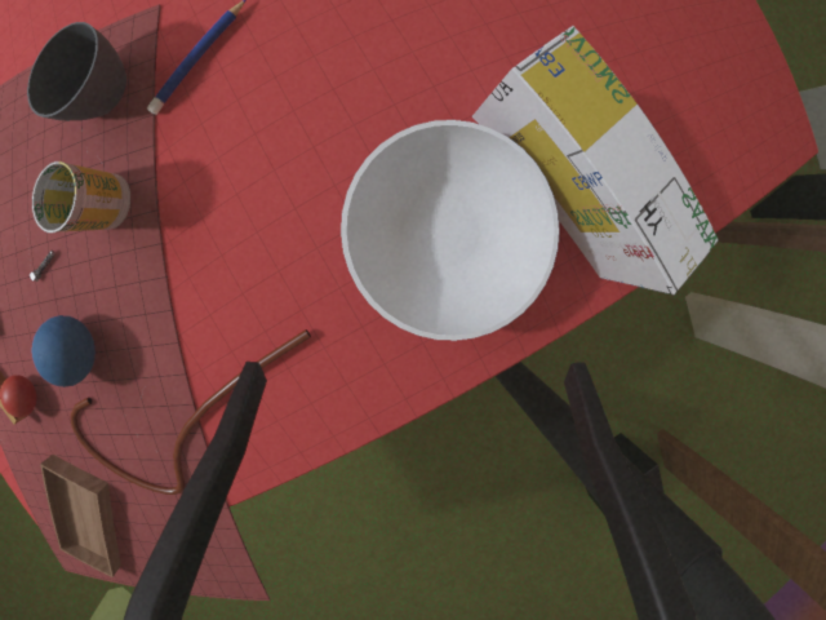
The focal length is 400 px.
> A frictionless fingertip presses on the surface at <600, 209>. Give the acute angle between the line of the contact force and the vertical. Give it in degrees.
90 degrees.
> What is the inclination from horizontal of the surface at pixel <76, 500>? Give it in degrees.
0 degrees.
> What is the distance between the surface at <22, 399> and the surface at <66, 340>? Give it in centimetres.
11.3cm.
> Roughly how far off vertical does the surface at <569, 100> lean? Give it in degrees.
90 degrees.
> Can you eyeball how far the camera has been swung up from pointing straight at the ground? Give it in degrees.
11 degrees.
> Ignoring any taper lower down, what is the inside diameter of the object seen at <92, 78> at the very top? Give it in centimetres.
6.9cm.
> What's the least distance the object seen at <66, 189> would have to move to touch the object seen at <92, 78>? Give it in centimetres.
3.8cm.
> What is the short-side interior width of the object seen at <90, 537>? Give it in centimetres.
7.1cm.
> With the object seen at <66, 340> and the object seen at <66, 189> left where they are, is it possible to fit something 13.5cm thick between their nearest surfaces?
No.
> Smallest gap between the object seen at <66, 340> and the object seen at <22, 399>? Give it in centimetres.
5.6cm.
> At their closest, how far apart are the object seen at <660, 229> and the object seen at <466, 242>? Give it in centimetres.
0.6cm.
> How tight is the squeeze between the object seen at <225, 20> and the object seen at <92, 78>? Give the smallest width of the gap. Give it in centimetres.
3.1cm.
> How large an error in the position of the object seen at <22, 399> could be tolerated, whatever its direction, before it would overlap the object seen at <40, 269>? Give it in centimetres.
9.2cm.
